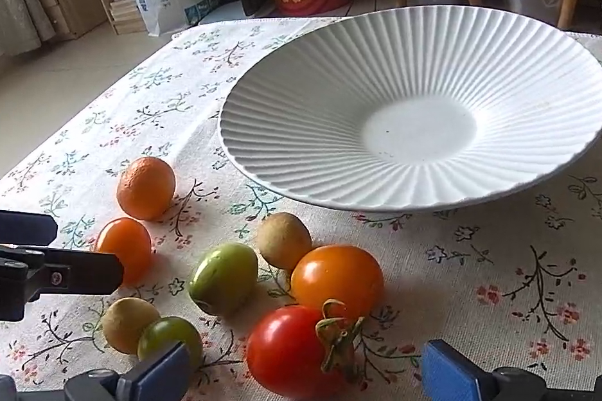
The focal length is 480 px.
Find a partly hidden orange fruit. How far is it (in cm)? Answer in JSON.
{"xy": [146, 187], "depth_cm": 25.5}
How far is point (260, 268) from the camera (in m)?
0.22
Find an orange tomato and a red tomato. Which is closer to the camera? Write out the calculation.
Orange tomato: pixel (335, 272), depth ≈ 18.0 cm
Red tomato: pixel (284, 353), depth ≈ 15.4 cm
Compare the depths: 15.4 < 18.0
Closer to the camera: red tomato
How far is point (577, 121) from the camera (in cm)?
18.7
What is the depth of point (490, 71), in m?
0.26
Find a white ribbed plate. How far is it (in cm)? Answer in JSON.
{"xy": [413, 106], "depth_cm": 27.6}
